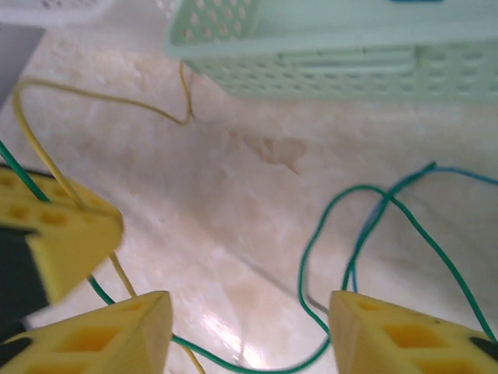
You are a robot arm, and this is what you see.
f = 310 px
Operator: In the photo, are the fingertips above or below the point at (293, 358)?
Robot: Above
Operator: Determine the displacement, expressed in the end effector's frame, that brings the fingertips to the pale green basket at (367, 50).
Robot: Right 59 mm, then up 69 mm, then forward 99 mm
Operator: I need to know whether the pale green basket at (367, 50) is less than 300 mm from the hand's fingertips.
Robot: Yep
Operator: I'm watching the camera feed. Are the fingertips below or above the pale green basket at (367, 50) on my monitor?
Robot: Below
